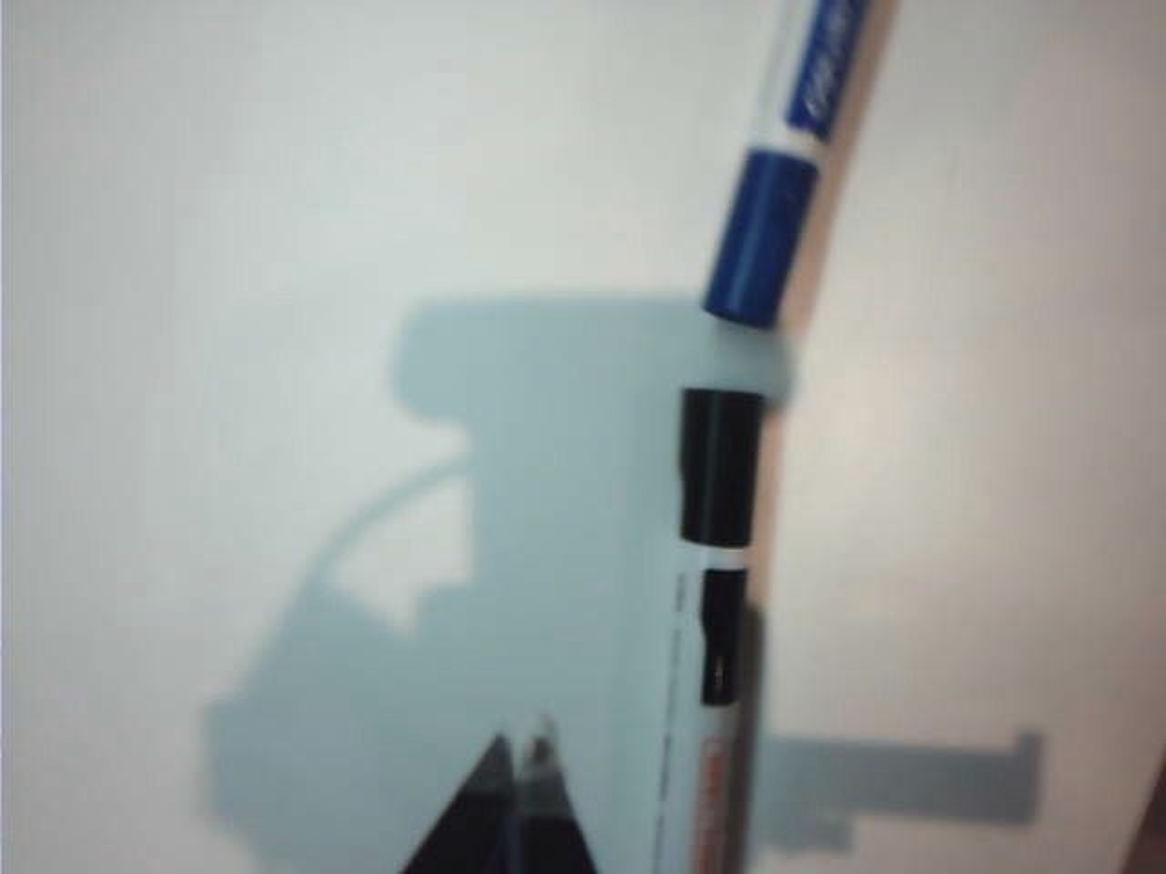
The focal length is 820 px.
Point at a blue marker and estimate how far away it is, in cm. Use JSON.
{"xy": [820, 28], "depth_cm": 15.3}
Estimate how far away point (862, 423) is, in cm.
17.2
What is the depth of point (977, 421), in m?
0.168
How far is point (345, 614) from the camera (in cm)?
19.7
